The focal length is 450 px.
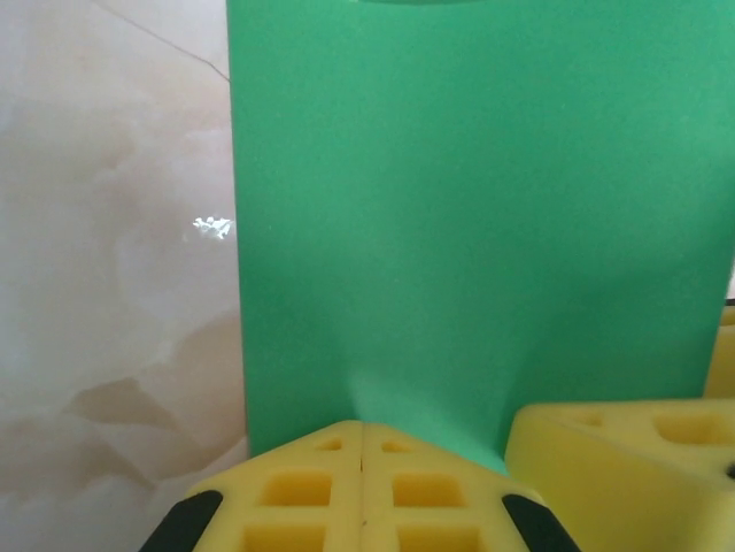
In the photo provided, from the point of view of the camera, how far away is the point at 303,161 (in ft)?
0.253

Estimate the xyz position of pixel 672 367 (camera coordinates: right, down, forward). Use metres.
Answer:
(0.069, 0.019, 0.099)

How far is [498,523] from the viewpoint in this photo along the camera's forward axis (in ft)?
0.186

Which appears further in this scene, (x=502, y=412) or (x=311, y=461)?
(x=502, y=412)

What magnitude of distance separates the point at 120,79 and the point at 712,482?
0.094m

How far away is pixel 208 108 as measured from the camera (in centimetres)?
7.0

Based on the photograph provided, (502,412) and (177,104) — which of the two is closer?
(177,104)

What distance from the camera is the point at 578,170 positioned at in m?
0.089

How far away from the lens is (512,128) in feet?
0.276

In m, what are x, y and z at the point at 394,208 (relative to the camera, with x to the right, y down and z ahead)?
(0.006, -0.013, 0.083)

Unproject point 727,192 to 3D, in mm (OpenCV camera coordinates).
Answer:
(79, -19, 96)

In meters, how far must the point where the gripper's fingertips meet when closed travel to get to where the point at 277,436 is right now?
0.019

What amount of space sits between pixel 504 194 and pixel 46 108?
7.5 centimetres

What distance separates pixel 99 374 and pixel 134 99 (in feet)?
0.137

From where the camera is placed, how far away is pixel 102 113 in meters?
0.063

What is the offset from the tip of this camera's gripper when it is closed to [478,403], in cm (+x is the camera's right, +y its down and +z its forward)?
(2.4, -0.8, 0.3)

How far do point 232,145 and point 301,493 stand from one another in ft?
0.187

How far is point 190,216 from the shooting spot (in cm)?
7.2

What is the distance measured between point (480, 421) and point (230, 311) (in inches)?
2.28

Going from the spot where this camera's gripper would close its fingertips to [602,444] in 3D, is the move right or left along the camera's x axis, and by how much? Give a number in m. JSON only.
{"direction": "right", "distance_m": 0.037}

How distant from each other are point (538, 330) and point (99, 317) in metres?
0.082

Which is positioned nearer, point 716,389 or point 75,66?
point 75,66

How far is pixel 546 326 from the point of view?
9.6cm

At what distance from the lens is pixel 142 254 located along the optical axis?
6.9 centimetres
